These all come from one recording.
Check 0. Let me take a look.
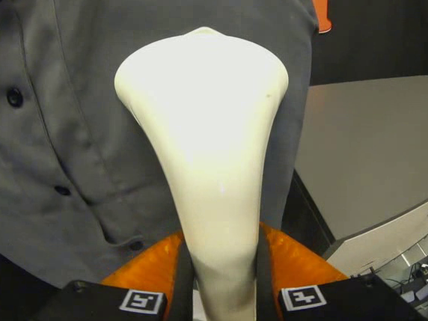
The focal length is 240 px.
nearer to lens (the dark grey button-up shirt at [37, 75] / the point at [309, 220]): dark grey button-up shirt at [37, 75]
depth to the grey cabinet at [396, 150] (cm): 26.9
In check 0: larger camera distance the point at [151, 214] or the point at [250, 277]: point at [151, 214]
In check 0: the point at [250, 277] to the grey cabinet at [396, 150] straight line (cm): 28.7
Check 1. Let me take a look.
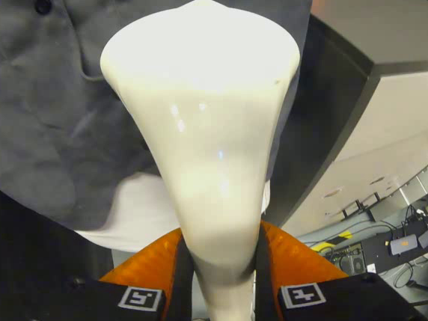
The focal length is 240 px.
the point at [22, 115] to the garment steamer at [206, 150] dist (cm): 19.4
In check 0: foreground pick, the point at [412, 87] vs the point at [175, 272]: point at [175, 272]
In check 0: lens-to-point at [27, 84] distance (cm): 13.1
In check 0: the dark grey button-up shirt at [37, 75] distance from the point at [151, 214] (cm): 17.4
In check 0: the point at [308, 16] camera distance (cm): 14.8
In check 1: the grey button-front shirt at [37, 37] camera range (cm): 12.7
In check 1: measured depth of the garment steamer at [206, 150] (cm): 11.3
